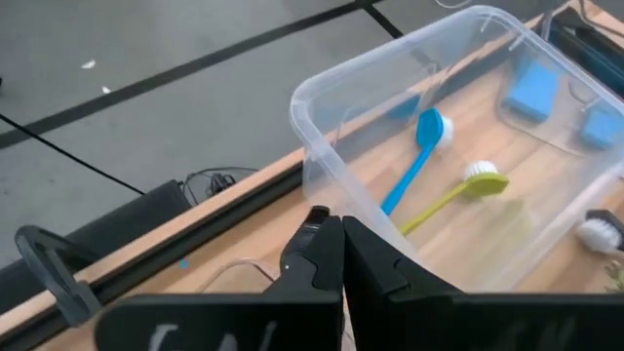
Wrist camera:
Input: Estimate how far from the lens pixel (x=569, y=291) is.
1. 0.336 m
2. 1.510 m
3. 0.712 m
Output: 1
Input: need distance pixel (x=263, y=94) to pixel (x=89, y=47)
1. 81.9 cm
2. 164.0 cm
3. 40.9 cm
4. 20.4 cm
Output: 1
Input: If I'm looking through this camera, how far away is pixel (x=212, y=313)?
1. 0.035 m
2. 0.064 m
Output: 1
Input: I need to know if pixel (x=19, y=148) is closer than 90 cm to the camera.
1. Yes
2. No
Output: 2
